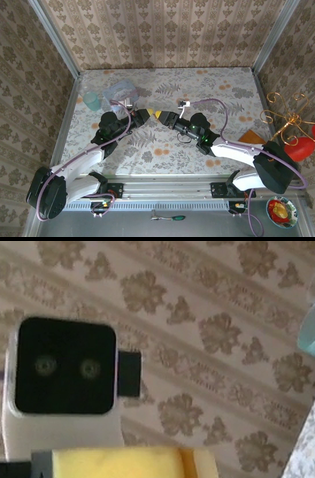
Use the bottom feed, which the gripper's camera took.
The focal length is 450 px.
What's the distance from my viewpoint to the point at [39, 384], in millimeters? 188 mm
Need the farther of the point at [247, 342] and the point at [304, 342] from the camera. the point at [247, 342]
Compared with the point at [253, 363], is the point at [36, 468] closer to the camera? yes
